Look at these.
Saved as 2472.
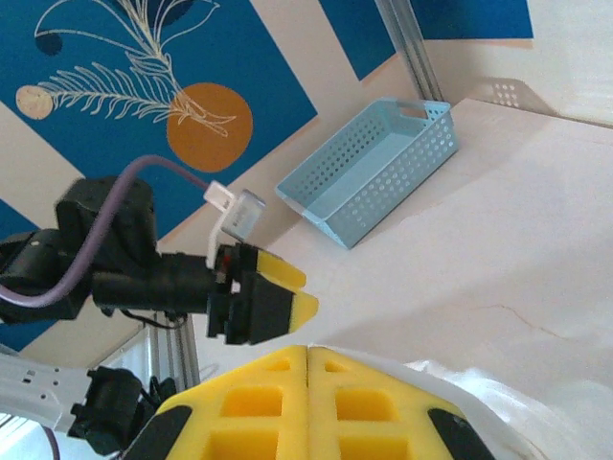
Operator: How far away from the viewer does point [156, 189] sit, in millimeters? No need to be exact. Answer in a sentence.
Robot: The camera sees point [156, 189] at a depth of 702 mm.
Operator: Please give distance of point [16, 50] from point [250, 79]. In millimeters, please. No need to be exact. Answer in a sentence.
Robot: Measured point to point, point [16, 50] and point [250, 79] are 351 mm apart.
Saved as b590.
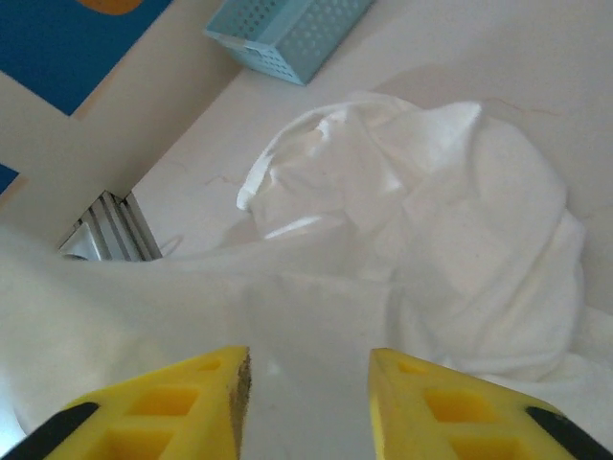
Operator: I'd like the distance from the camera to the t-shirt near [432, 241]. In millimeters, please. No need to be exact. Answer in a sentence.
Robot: From the lens, the t-shirt near [432, 241] is about 329 mm away.
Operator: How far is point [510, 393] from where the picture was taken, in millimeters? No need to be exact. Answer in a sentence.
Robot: The range from the camera to point [510, 393] is 69 mm.
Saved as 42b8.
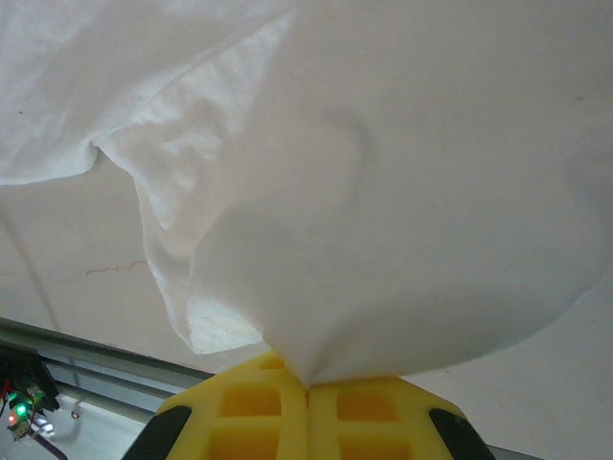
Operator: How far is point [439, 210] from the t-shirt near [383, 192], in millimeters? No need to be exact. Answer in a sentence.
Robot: A string stretched from point [439, 210] to the t-shirt near [383, 192] would measure 19 mm.
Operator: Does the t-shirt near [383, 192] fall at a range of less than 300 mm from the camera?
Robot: yes
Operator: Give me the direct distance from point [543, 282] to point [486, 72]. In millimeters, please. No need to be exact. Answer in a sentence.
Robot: In the real scene, point [543, 282] and point [486, 72] are separated by 67 mm, point to point.
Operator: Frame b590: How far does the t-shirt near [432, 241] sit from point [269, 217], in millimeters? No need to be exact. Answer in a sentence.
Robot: The 3D distance between point [269, 217] and the t-shirt near [432, 241] comes to 204 mm.
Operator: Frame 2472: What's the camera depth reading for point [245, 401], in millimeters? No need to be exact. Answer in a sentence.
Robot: Point [245, 401] lies at roughly 73 mm from the camera.
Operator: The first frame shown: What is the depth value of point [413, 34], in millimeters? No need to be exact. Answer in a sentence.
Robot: In camera coordinates, point [413, 34] has a depth of 732 mm.
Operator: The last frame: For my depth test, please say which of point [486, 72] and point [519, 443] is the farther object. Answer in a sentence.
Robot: Between point [519, 443] and point [486, 72], the one that lies farther from the camera is point [519, 443].
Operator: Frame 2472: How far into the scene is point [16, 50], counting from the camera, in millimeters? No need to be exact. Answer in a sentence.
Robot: The distance between the lens and point [16, 50] is 549 mm.
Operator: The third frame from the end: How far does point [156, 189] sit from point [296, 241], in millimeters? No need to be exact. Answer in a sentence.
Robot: Measured point to point, point [296, 241] and point [156, 189] are 280 mm apart.
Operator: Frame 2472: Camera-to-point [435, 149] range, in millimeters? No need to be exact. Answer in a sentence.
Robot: From the look of it, point [435, 149] is 618 mm from the camera.
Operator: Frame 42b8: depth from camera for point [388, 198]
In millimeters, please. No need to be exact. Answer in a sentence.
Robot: Point [388, 198] is at a depth of 130 mm.
